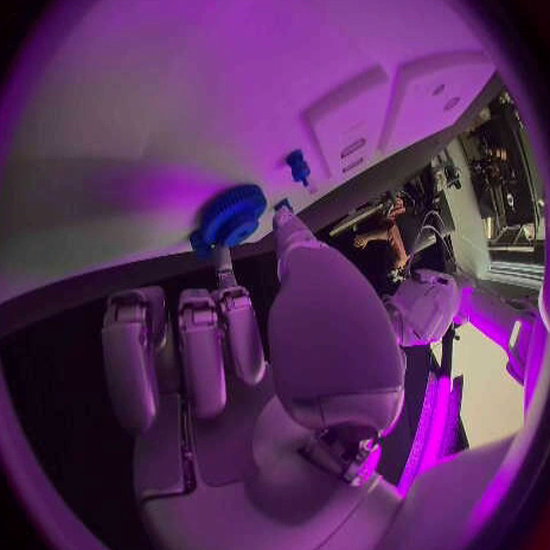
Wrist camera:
How far is it from pixel [307, 155] over to pixel [243, 148]?
A) 18.2 centimetres
B) 5.9 centimetres
C) 10.4 centimetres
D) 32.0 centimetres
B)
How far away does pixel [243, 148] sit from the point where this was shot?
A) 12.1 centimetres
B) 7.9 centimetres
C) 5.2 centimetres
B)
Where along the depth axis is pixel [238, 237], counting from the camera?
A) 7.5 centimetres
B) 13.5 centimetres
B)
Judging from the image, how far is pixel [197, 191] from pixel [226, 217]?
A) 0.7 centimetres
B) 2.9 centimetres
C) 1.8 centimetres
D) 1.1 centimetres
B)
Estimate depth: pixel [307, 155].
A) 19.2 centimetres
B) 11.4 centimetres
B)
Please tell me the depth of pixel [238, 172] as seen from the camera.
A) 5.1 centimetres
B) 18.6 centimetres
C) 2.7 centimetres
D) 9.7 centimetres
D)
Pixel [197, 191] — depth?
A) 4.3 centimetres
B) 9.2 centimetres
B)
Depth of pixel [249, 161] from the viewer?
A) 9.3 centimetres
B) 17.4 centimetres
A)
